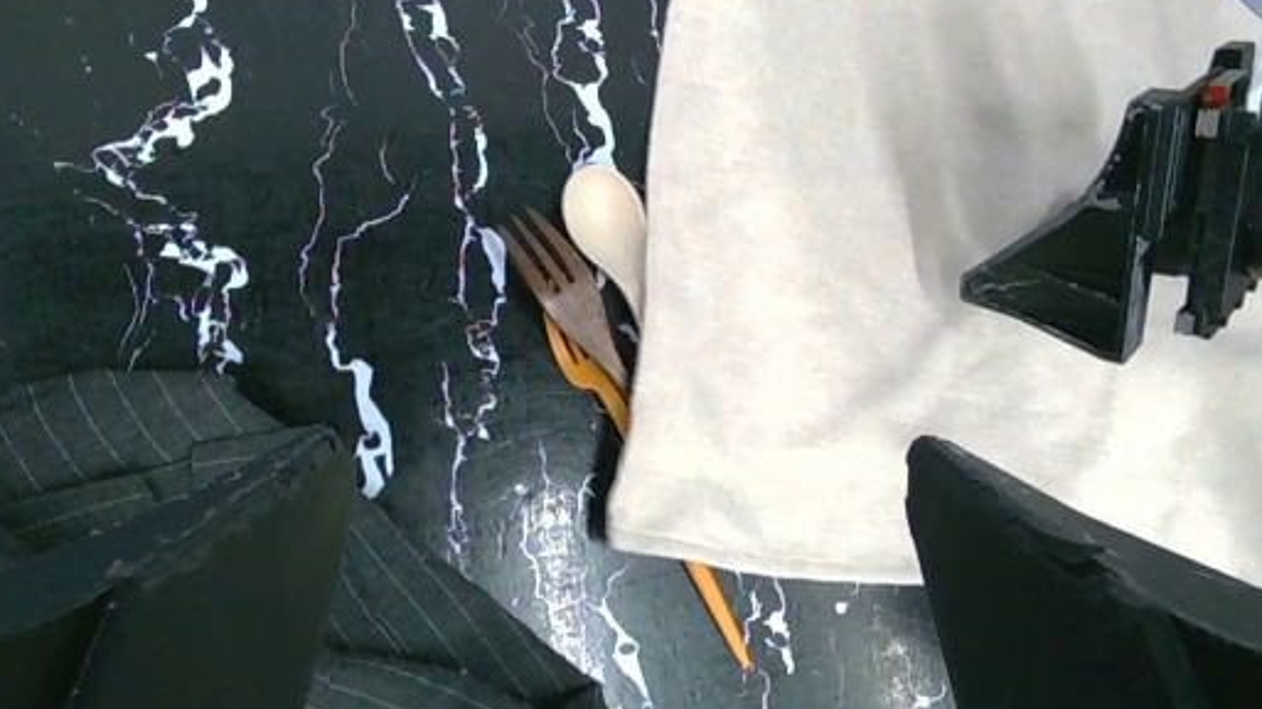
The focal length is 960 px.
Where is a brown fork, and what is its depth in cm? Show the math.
Position in the image: (559, 274)
Edge pixels: (520, 221), (627, 374)
Apparent span = sqrt((627 - 520)**2 + (374 - 221)**2) = 187 px
Real span ~ 7.6 cm
Distance = focal length * real span / apparent span = 960 * 7.6 / 187 = 39.0 cm
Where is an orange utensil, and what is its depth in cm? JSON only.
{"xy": [581, 370], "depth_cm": 39.0}
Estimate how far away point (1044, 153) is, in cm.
47.9
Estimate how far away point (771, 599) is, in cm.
40.6
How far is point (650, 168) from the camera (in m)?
0.413
